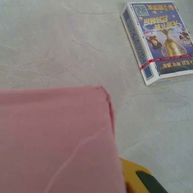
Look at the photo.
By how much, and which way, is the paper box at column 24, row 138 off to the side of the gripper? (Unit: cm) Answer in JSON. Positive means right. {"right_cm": -3.5}
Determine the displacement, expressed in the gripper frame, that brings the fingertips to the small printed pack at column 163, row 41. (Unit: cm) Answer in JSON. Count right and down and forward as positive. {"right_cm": 8.8, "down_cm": -4.6, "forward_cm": 10.1}
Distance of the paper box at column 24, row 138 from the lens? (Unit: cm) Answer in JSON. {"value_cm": 11.4}
